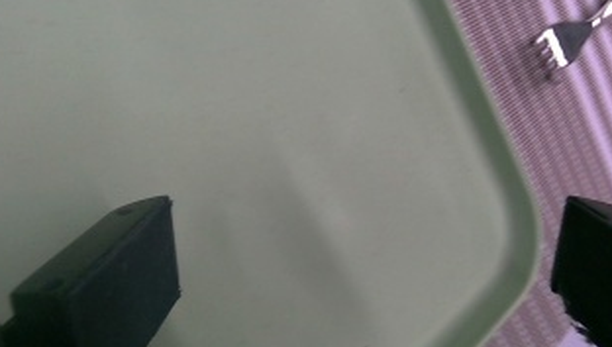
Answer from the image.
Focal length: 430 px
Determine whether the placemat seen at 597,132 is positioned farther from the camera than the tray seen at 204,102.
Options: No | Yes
Yes
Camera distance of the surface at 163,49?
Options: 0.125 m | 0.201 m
0.125 m
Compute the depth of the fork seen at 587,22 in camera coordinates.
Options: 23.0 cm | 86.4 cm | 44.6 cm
23.0 cm
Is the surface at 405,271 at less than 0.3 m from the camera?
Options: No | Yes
Yes
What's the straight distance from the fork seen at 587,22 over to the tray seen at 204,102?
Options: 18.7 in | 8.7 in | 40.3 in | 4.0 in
8.7 in
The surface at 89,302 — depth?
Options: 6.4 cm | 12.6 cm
6.4 cm
